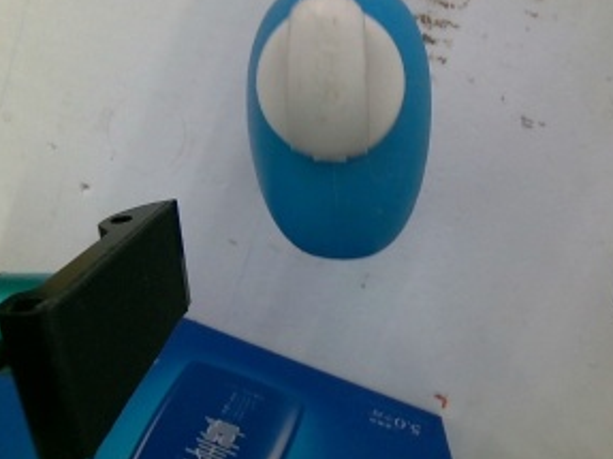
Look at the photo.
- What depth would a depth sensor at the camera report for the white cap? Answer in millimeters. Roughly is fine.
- 92 millimetres.
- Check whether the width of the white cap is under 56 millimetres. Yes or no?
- Yes.
